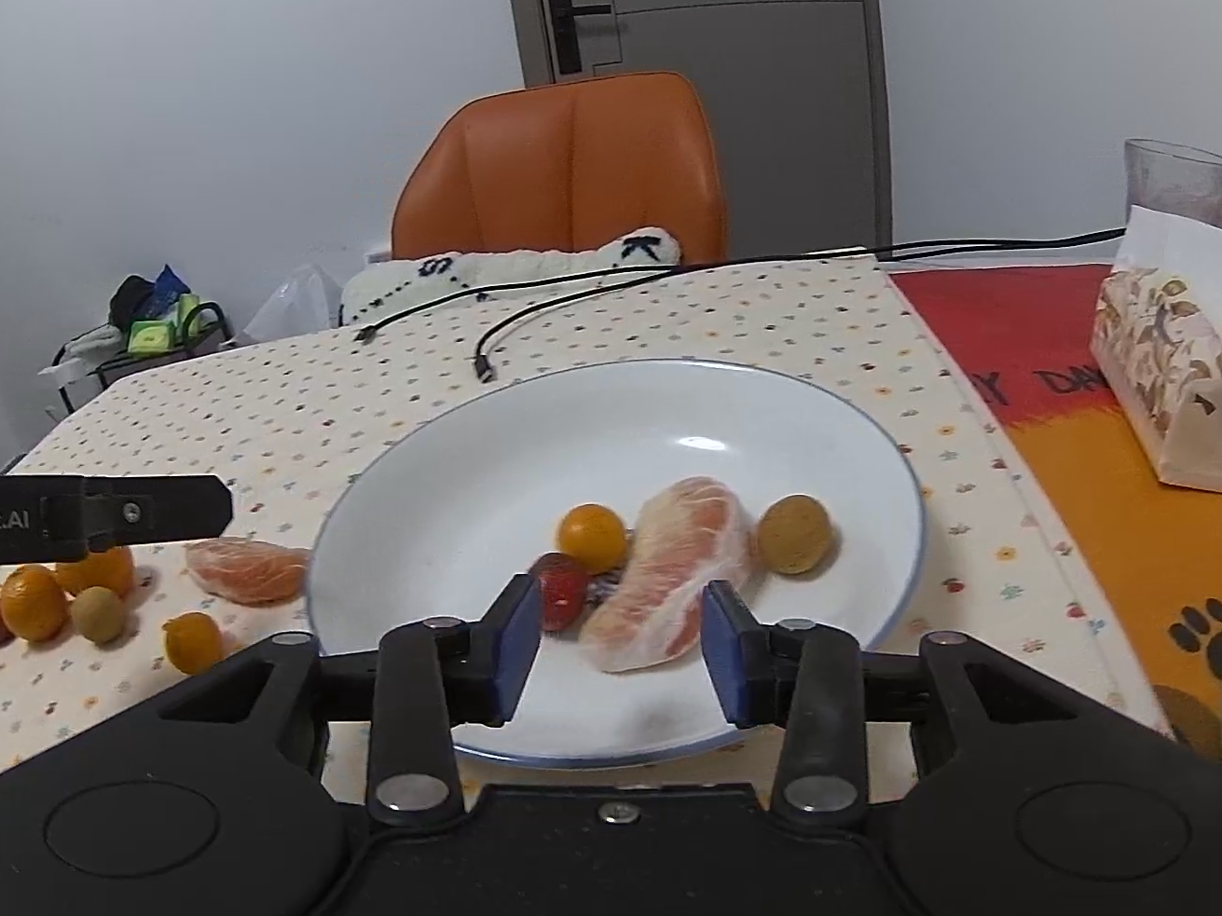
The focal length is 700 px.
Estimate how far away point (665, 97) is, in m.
0.80
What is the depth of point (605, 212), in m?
0.88
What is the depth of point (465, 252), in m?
0.93
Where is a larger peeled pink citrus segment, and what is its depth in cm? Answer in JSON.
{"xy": [672, 571], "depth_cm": 21.7}
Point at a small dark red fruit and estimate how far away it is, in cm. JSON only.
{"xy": [561, 590], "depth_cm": 21.6}
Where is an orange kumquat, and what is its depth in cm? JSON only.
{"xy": [591, 534], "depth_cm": 23.7}
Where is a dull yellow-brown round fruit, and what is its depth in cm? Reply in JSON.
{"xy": [793, 534], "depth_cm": 22.3}
